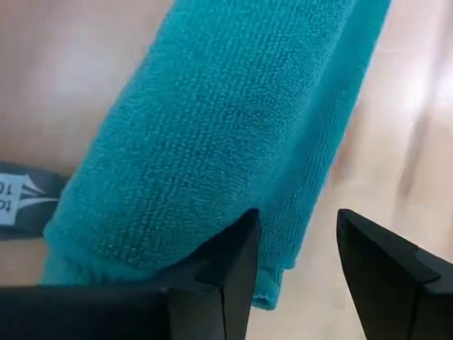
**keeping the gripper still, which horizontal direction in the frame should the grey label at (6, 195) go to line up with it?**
Right.

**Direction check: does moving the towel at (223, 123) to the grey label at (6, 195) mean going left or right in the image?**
Left.

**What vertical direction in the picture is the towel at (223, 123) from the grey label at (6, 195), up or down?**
Up.

